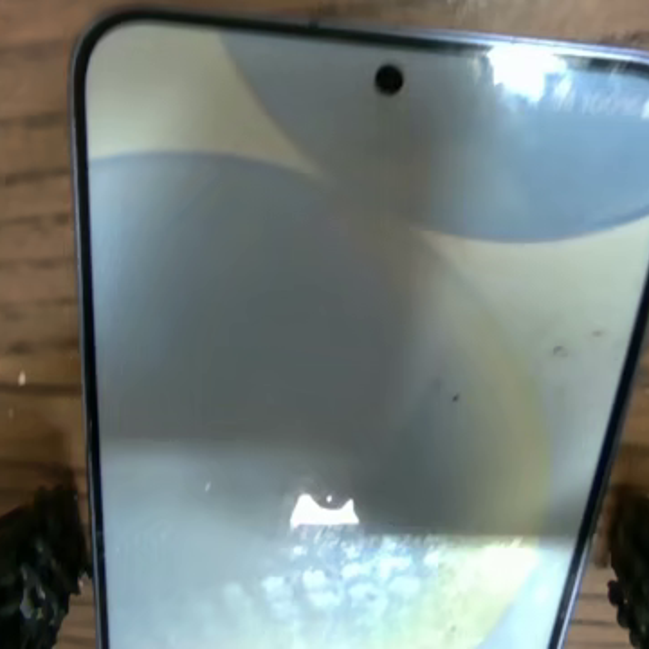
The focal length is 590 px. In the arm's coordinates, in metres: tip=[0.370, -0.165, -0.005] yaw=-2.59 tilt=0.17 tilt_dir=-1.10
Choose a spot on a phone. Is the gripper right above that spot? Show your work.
Phone: pixel (377, 201)
Spot straight below the gripper: (347, 533)
Gap right in the image ~ 0.003 m
Gap up in the image ~ 0.053 m
Image right, in the arm's axes = (cos(yaw), sin(yaw)) = (cos(-2.59), sin(-2.59)) = (-0.852, -0.524)
Image up, in the arm's axes = (-sin(yaw), cos(yaw)) = (0.524, -0.852)
Move = gap right * image right + gap up * image up = 0.003 * (-0.852, -0.524) + 0.053 * (0.524, -0.852) = (0.025, -0.047) m
Target = tip + move = (0.370, -0.165) + (0.025, -0.047) = (0.395, -0.212) m
Distance to move = sqrt(0.025**2 + (-0.047)**2) = 0.053 m
Lined up (within 0.02 m)? 0.053 >= 0.02, so no
